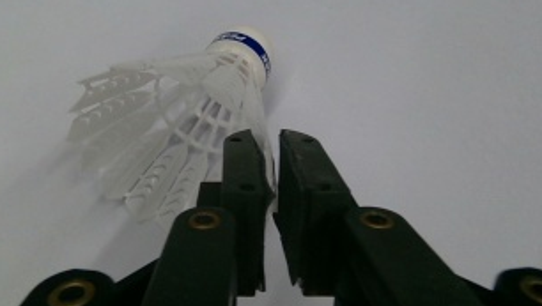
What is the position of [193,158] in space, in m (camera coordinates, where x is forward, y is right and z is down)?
(0.129, -0.026, 0.002)

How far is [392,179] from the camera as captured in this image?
0.16 metres

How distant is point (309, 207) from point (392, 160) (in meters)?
0.10

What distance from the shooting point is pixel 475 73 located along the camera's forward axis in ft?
0.64

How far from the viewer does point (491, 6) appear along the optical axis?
0.733ft

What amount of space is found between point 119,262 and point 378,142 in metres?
0.11

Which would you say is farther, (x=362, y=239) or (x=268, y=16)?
(x=268, y=16)

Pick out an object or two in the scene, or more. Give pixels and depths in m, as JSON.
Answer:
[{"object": "white shuttlecock", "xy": [169, 124], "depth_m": 0.128}]

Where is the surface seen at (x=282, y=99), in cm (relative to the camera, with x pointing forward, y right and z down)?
(16.3, 0.5, -2.2)

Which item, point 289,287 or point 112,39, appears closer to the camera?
point 289,287

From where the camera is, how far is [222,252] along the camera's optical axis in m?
0.06

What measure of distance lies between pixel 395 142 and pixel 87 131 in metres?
0.12

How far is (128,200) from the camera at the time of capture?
12.4 cm

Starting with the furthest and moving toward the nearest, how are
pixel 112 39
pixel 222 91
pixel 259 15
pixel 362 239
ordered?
pixel 259 15 > pixel 112 39 > pixel 222 91 > pixel 362 239

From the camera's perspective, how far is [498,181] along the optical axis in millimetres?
169

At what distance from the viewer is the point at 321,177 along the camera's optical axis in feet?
0.27

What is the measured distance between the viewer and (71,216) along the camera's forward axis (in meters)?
0.12

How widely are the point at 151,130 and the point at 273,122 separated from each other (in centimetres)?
5.1
